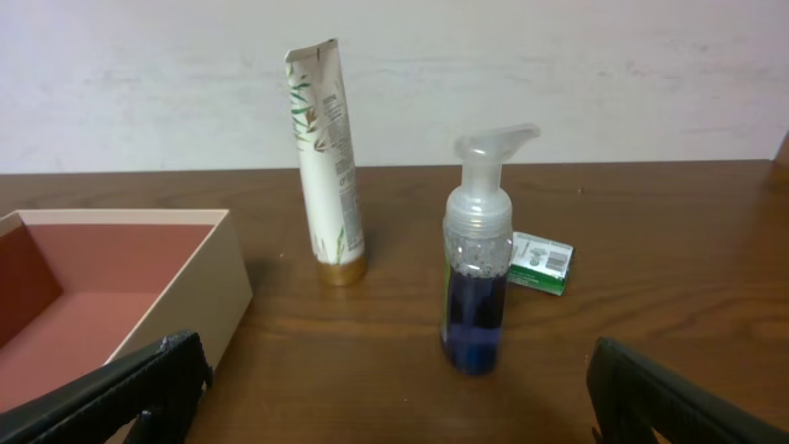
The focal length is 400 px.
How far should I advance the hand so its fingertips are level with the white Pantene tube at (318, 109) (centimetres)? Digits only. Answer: 23.0
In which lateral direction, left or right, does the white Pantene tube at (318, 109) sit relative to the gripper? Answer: left
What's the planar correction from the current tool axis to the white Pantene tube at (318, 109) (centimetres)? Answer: 5.5 to the left / 2.3 up
